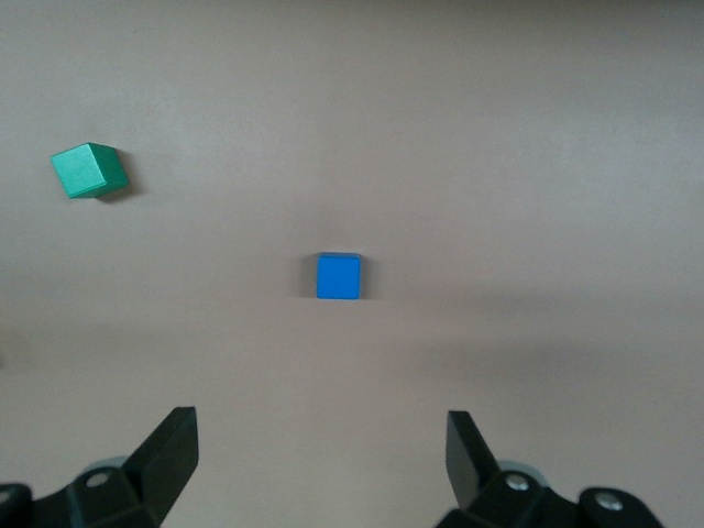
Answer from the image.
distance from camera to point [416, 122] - 51.2 centimeters
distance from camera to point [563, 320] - 55.6 centimeters
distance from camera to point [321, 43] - 49.7 centimeters
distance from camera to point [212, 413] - 57.2 centimeters
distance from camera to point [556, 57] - 50.3 centimeters
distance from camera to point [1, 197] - 52.2 centimeters
